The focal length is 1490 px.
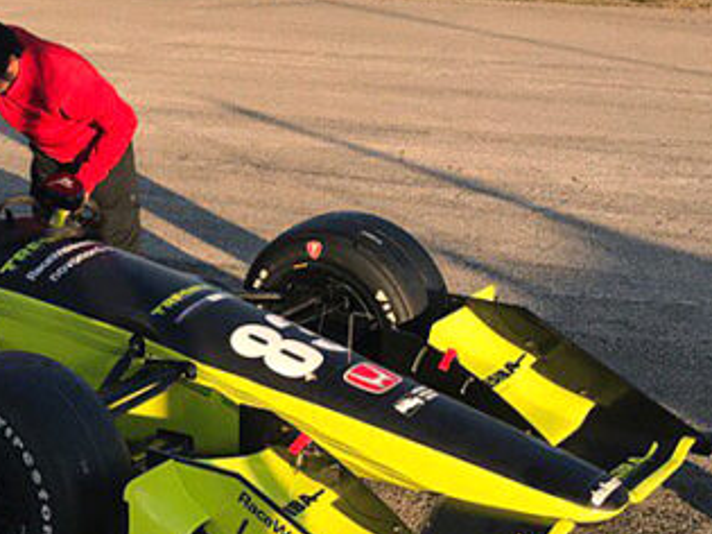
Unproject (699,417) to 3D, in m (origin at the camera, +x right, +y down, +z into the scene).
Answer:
(1.42, 0.63, 6.41)

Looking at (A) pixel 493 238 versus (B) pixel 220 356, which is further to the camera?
(A) pixel 493 238

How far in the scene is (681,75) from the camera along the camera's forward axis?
1452 cm

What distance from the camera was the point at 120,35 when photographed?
17029 millimetres

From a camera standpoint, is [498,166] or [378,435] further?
[498,166]

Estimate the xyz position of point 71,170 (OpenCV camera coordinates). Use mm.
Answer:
(-1260, -430, 6527)

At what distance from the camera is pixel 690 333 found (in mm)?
7455

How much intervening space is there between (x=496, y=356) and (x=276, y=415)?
1087 millimetres

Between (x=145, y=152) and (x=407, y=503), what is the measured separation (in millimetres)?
6463

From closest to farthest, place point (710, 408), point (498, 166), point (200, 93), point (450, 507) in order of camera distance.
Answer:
point (450, 507), point (710, 408), point (498, 166), point (200, 93)

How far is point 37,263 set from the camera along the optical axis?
509 cm

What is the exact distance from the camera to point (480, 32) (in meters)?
17.2

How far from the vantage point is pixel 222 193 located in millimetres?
10116

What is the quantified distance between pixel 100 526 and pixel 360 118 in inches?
346

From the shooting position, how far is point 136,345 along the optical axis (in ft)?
15.8

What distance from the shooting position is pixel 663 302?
7941mm

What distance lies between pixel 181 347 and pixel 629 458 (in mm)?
1495

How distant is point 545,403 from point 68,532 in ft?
6.24

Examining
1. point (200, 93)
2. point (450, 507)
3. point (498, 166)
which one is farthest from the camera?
point (200, 93)

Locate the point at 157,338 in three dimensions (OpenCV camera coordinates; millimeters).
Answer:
(-646, 231, 4807)

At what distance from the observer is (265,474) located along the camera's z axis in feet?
14.0

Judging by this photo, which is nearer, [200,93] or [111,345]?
[111,345]

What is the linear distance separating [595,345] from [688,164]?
4162 mm
